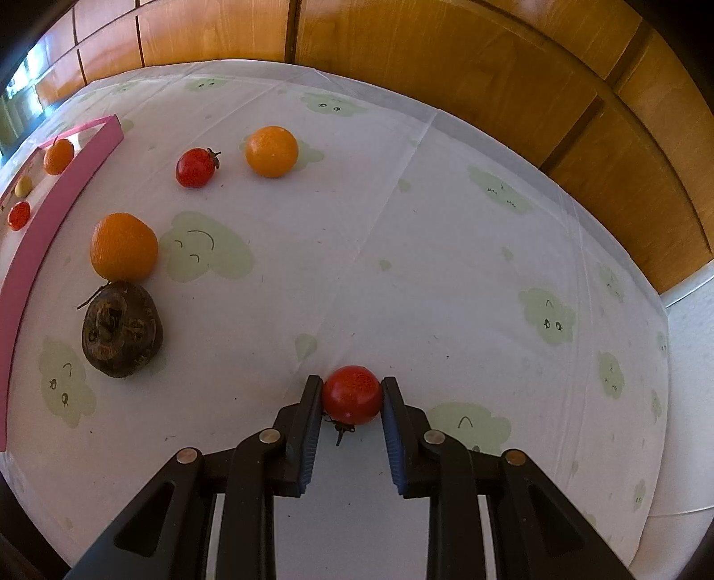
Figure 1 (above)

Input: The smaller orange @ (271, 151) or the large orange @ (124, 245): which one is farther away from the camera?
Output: the smaller orange
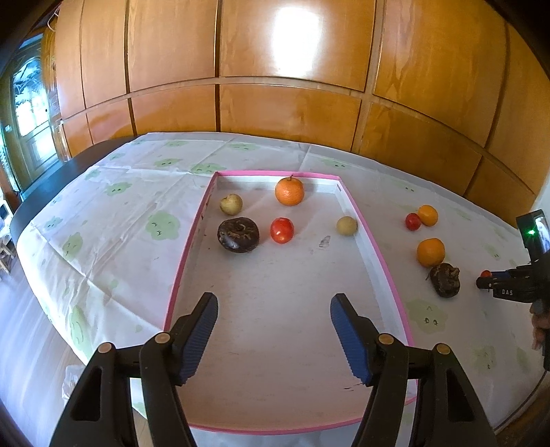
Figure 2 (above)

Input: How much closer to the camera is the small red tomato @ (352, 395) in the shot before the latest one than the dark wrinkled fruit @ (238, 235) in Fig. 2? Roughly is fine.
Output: 10cm
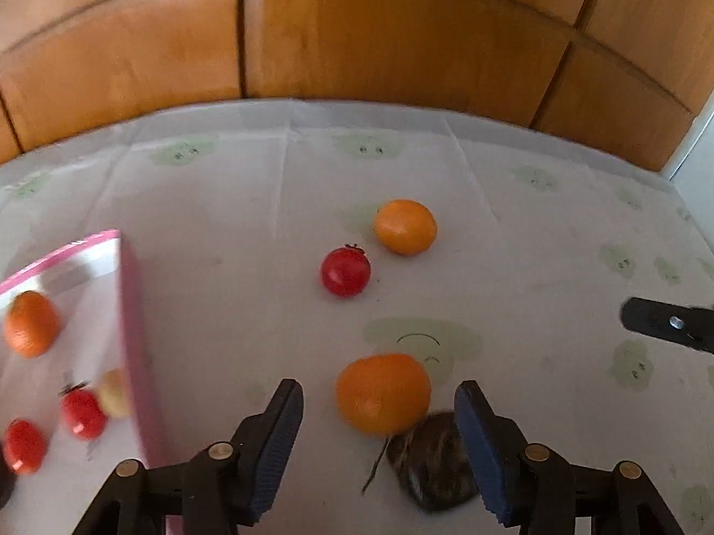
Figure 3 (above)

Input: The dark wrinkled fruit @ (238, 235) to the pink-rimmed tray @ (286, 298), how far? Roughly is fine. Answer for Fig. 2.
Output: ~7cm
